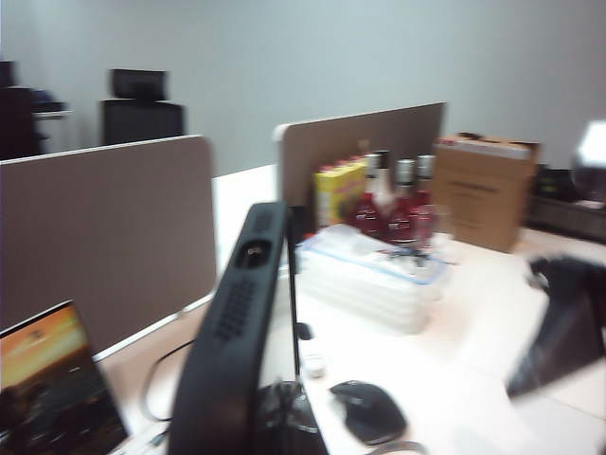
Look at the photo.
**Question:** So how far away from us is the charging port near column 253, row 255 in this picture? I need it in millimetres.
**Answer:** 87 millimetres

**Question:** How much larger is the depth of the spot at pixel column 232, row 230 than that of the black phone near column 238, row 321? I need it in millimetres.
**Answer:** 1212 millimetres

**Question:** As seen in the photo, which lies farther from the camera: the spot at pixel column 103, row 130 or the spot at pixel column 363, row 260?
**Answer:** The spot at pixel column 103, row 130

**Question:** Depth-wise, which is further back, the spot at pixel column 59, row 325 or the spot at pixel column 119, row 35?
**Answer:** The spot at pixel column 119, row 35

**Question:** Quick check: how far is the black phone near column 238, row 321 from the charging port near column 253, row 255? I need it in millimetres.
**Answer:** 19 millimetres

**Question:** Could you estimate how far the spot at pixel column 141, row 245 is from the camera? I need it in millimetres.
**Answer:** 713 millimetres

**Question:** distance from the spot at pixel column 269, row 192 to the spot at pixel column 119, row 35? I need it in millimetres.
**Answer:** 2591 millimetres

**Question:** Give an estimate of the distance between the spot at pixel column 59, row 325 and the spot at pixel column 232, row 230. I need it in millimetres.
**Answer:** 781 millimetres

